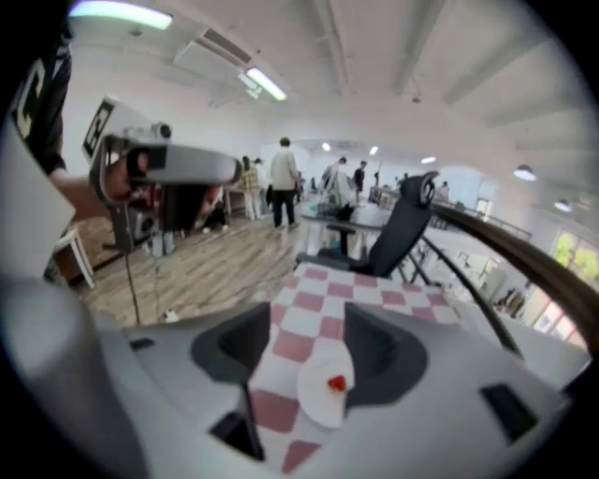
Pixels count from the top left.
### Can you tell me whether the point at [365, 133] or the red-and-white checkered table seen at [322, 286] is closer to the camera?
The red-and-white checkered table seen at [322, 286].

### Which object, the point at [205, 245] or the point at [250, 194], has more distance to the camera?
The point at [250, 194].

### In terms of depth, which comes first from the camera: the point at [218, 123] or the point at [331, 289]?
The point at [331, 289].

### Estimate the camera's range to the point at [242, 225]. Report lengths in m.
3.31 metres.

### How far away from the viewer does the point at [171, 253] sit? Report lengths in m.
1.92 metres.

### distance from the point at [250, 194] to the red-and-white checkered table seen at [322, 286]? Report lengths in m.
3.63 metres.

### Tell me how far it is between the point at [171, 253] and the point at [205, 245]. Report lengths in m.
0.62 metres.

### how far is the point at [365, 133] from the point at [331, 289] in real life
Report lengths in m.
4.33 metres.

